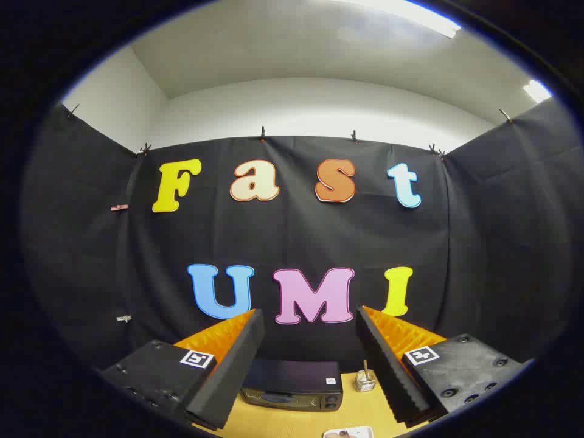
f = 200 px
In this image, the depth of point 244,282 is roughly 0.83 m.
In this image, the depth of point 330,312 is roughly 0.79 m.
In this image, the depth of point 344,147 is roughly 0.99 m.
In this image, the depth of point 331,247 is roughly 0.87 m.
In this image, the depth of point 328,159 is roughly 0.97 m.
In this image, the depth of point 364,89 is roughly 1.22 m.
